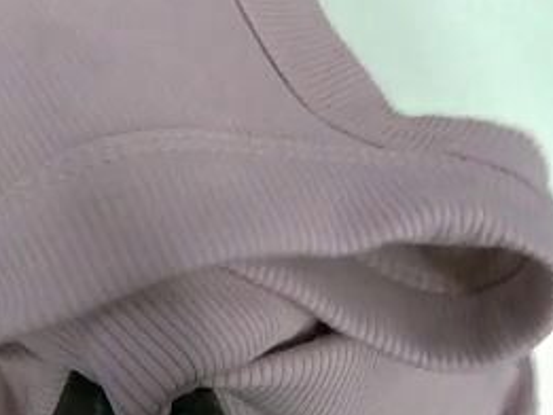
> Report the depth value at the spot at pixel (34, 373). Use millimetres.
Approximately 111 mm.
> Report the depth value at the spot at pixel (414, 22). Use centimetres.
Approximately 33.6 cm.
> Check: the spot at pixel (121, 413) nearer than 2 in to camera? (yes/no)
No.
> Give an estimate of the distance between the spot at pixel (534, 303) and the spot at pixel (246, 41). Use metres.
Approximately 0.059 m.
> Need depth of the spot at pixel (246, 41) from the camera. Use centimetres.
Approximately 12.7 cm.
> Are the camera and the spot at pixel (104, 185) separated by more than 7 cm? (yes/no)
Yes.
